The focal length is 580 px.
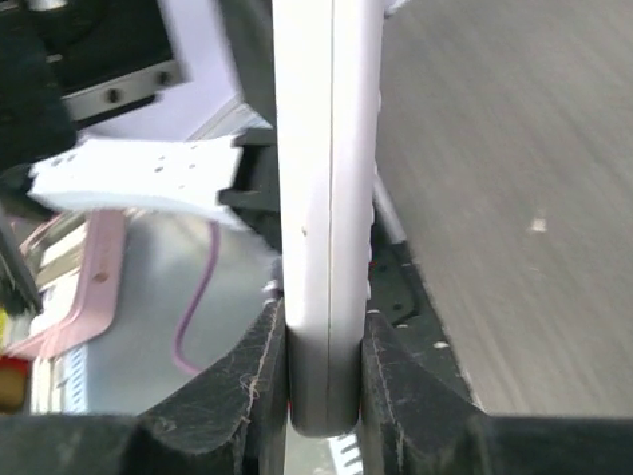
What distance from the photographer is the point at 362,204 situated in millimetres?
106

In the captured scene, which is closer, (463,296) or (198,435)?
(198,435)

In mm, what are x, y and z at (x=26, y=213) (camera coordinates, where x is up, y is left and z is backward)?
(21, 253, -513)

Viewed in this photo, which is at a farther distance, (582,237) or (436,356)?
(436,356)

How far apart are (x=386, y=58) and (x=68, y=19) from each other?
1.484ft

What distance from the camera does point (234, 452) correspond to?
0.072 metres

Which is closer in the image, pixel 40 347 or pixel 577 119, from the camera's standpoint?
pixel 577 119

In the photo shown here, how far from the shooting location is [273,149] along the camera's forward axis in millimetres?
434

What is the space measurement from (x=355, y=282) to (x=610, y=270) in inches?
12.88

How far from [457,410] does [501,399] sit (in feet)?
1.122

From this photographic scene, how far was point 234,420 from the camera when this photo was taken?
77 mm

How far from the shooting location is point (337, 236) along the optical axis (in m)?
0.108

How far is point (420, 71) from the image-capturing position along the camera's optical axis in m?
0.568

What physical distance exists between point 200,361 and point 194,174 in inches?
9.66

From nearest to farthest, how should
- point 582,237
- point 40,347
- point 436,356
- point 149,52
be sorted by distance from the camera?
point 149,52
point 582,237
point 436,356
point 40,347

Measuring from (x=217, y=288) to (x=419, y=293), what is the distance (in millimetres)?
256

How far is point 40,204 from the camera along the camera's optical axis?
0.509 m

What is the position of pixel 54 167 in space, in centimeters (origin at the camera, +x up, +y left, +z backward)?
(5.8, 21.8, -49.0)

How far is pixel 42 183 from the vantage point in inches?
19.21

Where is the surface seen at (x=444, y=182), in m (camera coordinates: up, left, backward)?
(0.047, -0.111, -0.499)

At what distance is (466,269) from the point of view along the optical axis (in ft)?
1.482

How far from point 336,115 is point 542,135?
15.85 inches

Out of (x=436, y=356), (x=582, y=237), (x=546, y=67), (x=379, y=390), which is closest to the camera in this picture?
(x=379, y=390)
